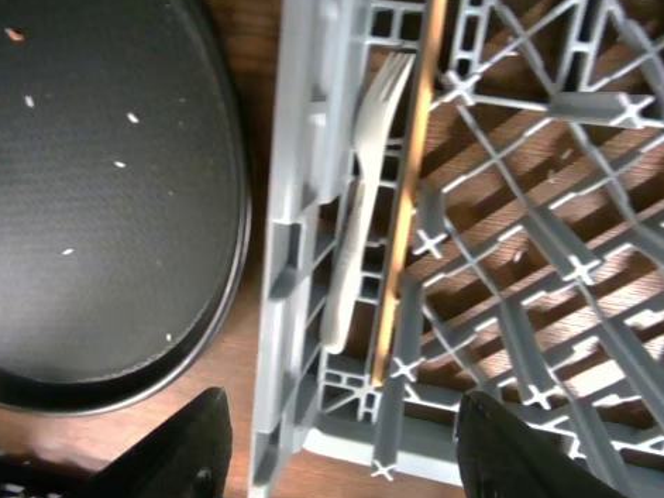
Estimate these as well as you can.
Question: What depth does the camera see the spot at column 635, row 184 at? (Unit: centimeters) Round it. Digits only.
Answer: 23

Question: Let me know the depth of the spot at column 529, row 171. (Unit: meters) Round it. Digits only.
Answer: 0.24

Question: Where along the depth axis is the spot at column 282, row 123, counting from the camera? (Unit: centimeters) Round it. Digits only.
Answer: 15

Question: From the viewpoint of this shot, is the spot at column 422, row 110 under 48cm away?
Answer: yes

